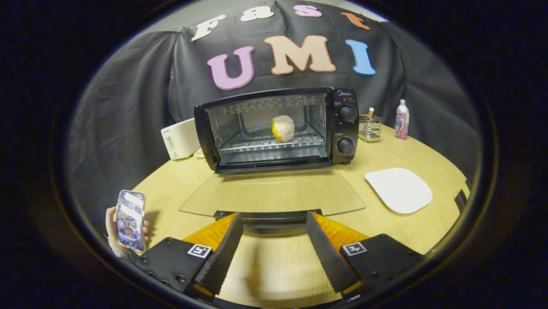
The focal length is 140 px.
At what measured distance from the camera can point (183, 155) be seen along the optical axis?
48.6cm

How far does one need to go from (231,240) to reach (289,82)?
2.512 feet

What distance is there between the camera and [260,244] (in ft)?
0.51

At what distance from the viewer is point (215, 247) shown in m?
0.07

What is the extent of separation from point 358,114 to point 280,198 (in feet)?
0.81

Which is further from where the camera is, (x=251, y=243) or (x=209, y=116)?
(x=209, y=116)

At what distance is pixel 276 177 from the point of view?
0.32 meters

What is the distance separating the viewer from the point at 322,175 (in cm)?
29.6

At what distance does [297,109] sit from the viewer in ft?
1.45

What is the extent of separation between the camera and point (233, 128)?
403 mm

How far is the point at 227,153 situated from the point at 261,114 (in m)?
0.21

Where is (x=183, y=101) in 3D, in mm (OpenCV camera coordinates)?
(-628, -453, 700)

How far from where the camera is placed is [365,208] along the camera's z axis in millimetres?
188

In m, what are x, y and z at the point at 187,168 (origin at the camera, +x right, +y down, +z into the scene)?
(-0.310, 0.034, 0.415)

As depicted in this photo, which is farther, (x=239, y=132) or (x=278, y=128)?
(x=239, y=132)

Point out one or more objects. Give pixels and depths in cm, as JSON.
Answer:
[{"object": "black toaster oven", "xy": [278, 128], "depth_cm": 27.2}, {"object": "door", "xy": [274, 195], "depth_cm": 25.9}]

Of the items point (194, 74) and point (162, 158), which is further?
point (162, 158)

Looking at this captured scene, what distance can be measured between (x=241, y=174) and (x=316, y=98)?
282 mm
